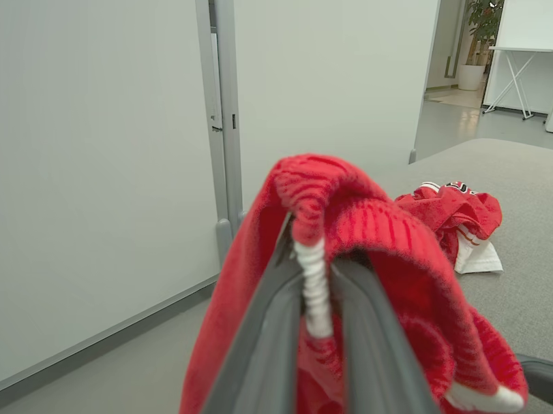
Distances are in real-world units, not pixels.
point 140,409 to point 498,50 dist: 381.1 cm.
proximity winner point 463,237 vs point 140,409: Point 463,237.
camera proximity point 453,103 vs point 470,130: Point 470,130.
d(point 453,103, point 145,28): 382.0 cm.
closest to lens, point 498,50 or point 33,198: Point 33,198.
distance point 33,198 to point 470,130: 294.2 cm.
